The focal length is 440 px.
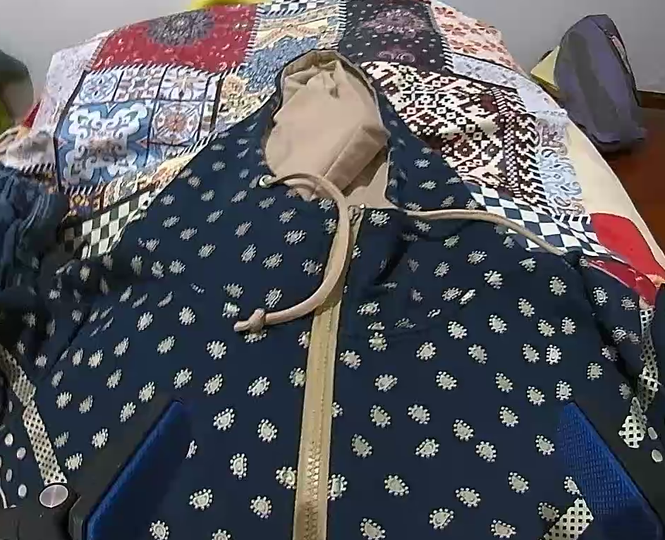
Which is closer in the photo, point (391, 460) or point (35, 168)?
point (391, 460)

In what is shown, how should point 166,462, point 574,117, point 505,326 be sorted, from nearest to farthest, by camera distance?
point 166,462 → point 505,326 → point 574,117

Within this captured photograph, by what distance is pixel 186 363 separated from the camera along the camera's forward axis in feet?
0.76

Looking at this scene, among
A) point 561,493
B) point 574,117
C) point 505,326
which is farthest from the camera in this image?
point 574,117

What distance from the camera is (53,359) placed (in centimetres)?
25.5

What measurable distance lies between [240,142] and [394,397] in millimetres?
253

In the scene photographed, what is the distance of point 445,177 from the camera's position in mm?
325

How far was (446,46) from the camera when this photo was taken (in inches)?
19.44

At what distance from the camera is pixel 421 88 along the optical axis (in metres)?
0.45

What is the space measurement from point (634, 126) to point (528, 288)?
4.059 ft

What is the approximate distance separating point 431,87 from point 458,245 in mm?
263

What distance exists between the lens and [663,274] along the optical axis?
0.33m

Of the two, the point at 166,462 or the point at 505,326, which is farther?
the point at 505,326

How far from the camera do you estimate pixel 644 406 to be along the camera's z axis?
0.621 ft

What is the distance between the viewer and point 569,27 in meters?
1.15

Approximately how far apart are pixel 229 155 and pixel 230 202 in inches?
2.58

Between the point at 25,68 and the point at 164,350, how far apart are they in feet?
5.55

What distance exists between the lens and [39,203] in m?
0.34

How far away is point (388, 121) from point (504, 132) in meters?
0.14

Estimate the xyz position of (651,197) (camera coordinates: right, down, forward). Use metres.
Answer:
(0.918, -0.219, 1.004)

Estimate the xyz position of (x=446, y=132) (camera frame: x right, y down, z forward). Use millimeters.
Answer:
(114, -142, 421)

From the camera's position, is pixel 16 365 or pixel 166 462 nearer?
pixel 166 462

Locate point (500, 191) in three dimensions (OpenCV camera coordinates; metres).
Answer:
(0.157, -0.075, 0.386)
